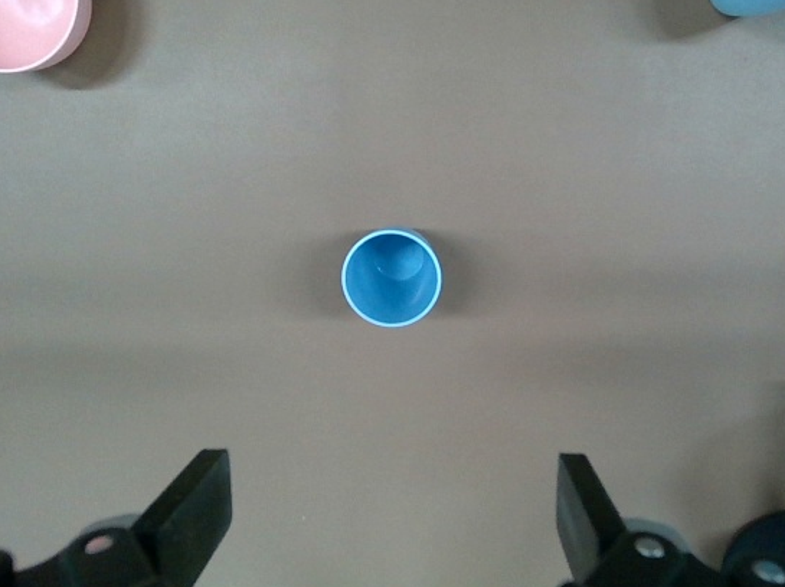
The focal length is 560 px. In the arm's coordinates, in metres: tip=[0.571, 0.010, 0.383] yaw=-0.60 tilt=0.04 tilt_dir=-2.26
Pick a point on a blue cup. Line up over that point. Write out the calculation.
Blue cup: pixel (392, 269)
Going straight down, the gripper lands at: (422, 262)
Gap right in the picture ≈ -0.029 m
Gap up in the picture ≈ -0.008 m
Picture right, in the arm's axes = (cos(yaw), sin(yaw)) = (cos(-0.60), sin(-0.60)) = (0.825, -0.565)
Picture up, in the arm's axes = (-sin(yaw), cos(yaw)) = (0.565, 0.825)
Move = gap right × picture right + gap up × picture up = -0.029 × (0.825, -0.565) + (-0.008) × (0.565, 0.825) = (-0.028, 0.010) m
New position = tip + move = (0.571, 0.010) + (-0.028, 0.010) = (0.543, 0.020) m
Length of the move = √((-0.028)² + 0.010²) = 0.030 m
Lined up already (within 0.02 m)? 0.030 ≥ 0.02, so no
